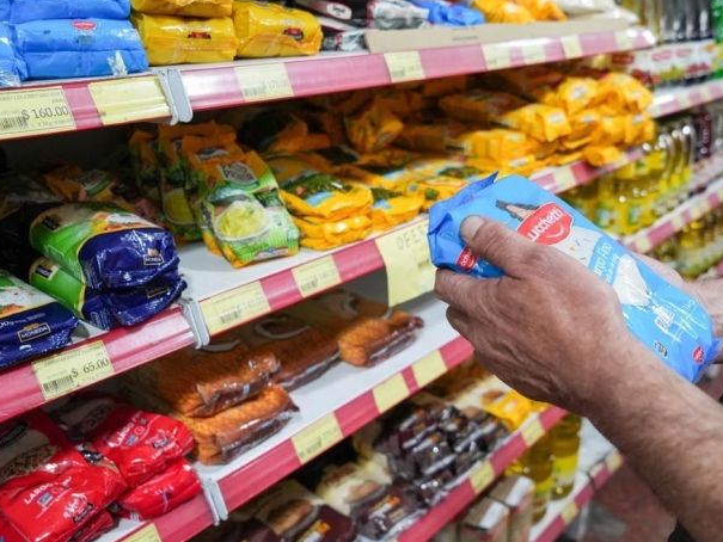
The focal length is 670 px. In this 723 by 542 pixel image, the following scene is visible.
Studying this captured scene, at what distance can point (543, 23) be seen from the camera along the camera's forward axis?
5.22 ft

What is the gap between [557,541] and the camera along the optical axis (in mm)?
2390

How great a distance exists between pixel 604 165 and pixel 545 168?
0.21 meters

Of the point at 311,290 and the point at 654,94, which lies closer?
the point at 311,290

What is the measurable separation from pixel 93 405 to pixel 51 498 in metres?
0.26

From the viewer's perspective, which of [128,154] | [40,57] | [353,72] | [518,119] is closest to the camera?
[40,57]

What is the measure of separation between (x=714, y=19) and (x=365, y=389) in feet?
7.62

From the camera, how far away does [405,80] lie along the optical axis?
1221 millimetres

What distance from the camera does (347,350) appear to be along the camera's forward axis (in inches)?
59.4

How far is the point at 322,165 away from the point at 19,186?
613 millimetres

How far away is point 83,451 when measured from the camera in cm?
111

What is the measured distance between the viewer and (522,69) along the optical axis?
196cm

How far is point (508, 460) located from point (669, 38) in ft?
5.86

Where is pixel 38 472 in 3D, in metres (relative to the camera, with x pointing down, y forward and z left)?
(0.31, 1.05, 0.49)

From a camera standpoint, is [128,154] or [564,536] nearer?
[128,154]

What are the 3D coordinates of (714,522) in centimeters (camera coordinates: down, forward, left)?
(20, 53, -28)

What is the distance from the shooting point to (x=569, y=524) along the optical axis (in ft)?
7.69

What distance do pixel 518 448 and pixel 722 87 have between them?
1.62m

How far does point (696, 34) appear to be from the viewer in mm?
2641

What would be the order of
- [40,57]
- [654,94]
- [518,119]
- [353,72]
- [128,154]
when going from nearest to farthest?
[40,57], [353,72], [128,154], [518,119], [654,94]

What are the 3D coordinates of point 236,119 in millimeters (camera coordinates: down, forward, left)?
(-360, 1618, 298)

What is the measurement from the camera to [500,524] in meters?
1.76

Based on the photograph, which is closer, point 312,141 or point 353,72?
point 353,72
